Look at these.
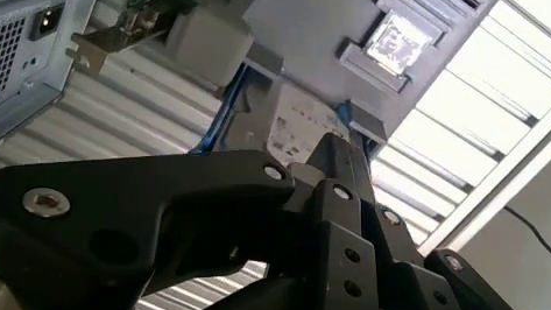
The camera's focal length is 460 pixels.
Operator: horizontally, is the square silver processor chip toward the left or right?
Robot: Right.
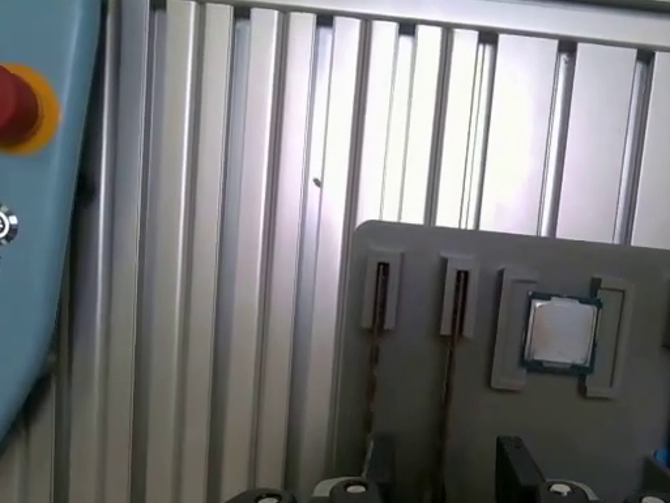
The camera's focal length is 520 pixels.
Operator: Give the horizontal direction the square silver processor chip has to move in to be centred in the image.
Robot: Left.
